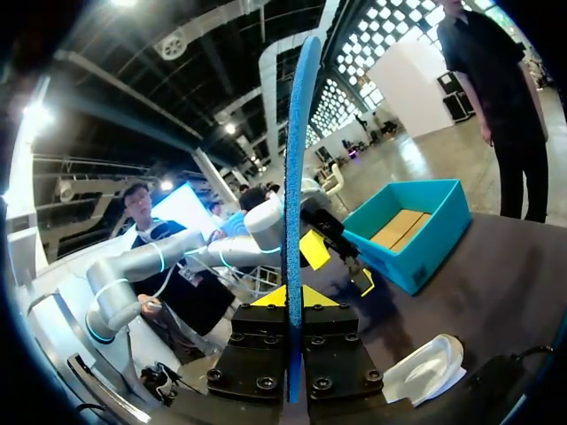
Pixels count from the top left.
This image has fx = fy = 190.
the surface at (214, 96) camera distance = 485.6 cm
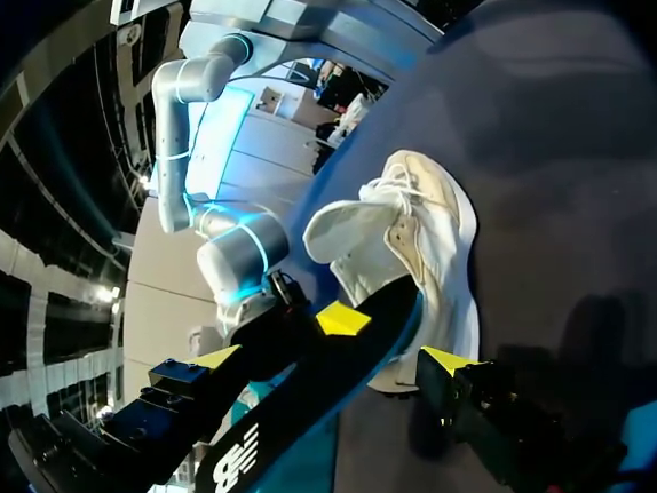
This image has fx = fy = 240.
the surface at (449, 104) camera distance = 29.2 cm
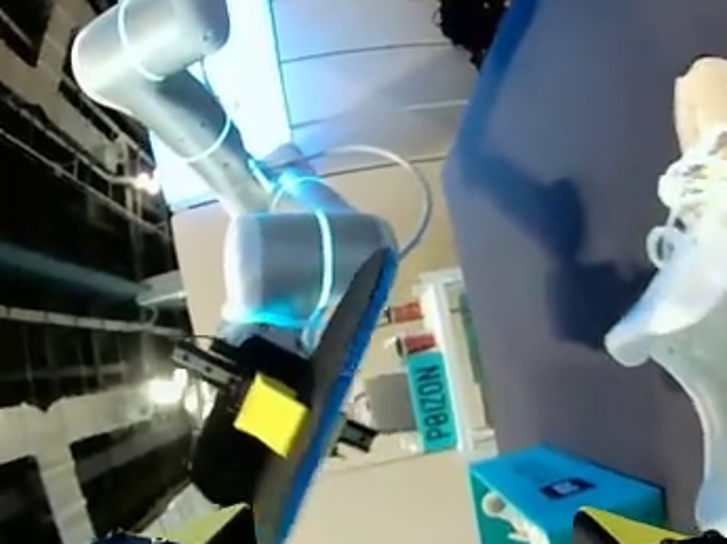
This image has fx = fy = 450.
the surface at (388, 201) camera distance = 228.8 cm
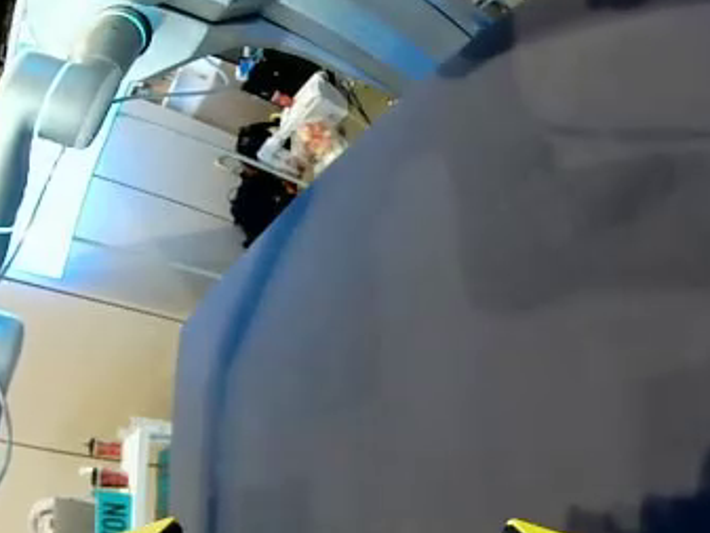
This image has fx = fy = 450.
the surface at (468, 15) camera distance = 87.2 cm
